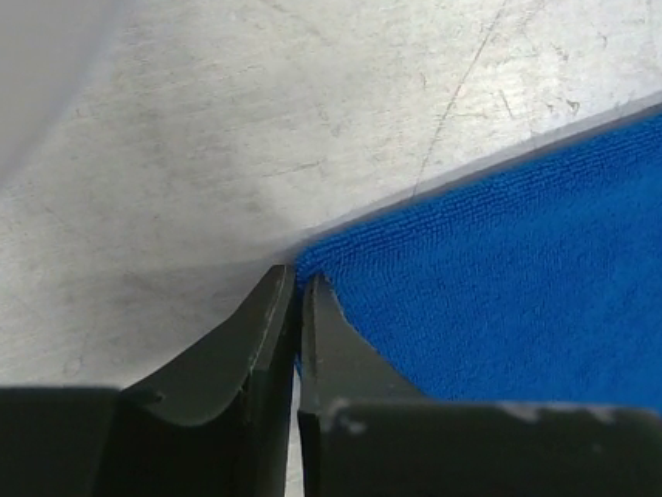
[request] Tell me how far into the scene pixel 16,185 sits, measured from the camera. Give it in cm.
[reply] About 11.9 cm.
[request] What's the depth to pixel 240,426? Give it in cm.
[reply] About 6.6 cm.
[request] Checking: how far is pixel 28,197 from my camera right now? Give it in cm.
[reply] About 12.1 cm.
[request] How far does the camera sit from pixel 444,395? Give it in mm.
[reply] About 191 mm.
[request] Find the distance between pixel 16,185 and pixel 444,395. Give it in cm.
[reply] About 13.4 cm.
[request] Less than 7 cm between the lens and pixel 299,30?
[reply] Nope.
